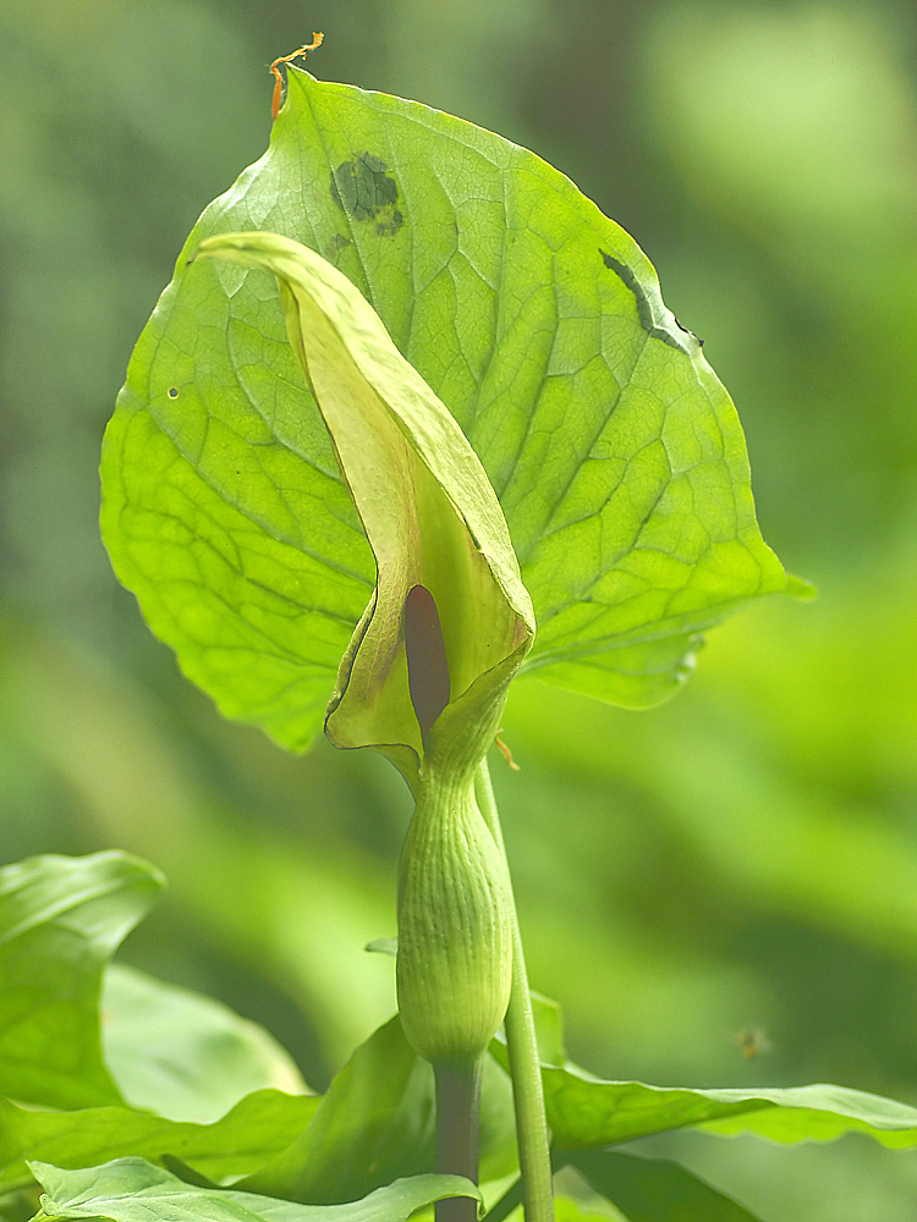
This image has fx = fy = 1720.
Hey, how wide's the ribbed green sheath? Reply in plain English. The ribbed green sheath has a width of 1.7 centimetres.
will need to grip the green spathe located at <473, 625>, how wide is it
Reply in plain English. Width-wise, the green spathe located at <473, 625> comes in at 2.8 centimetres.
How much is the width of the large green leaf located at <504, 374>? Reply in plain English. The large green leaf located at <504, 374> measures 10.7 centimetres across.
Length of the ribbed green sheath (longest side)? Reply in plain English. Physically, the ribbed green sheath is about 4.3 centimetres in length.
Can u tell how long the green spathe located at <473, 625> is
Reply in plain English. The actual length of the green spathe located at <473, 625> is close to 12.3 centimetres.
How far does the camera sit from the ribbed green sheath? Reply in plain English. Relative to the camera, the ribbed green sheath sits at a depth of 26.5 centimetres.
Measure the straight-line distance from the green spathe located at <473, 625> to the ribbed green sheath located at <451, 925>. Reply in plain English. The straight-line distance between the green spathe located at <473, 625> and the ribbed green sheath located at <451, 925> is 4.7 centimetres.
